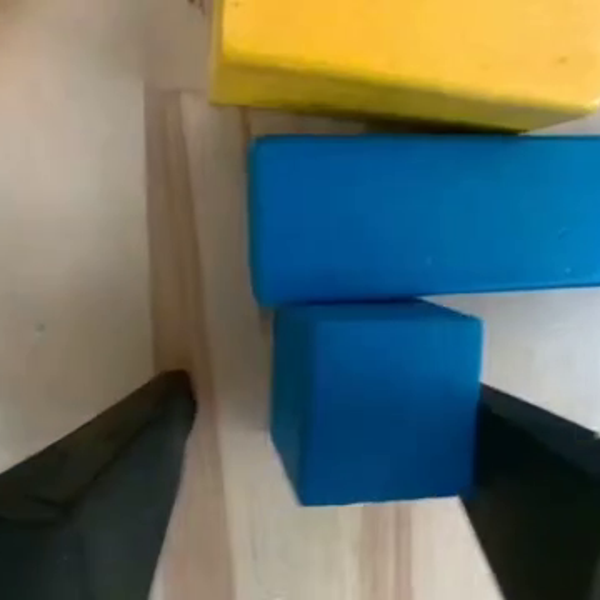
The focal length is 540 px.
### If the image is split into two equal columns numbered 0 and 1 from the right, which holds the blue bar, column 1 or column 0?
column 0

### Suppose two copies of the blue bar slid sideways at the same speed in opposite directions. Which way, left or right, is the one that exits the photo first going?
right

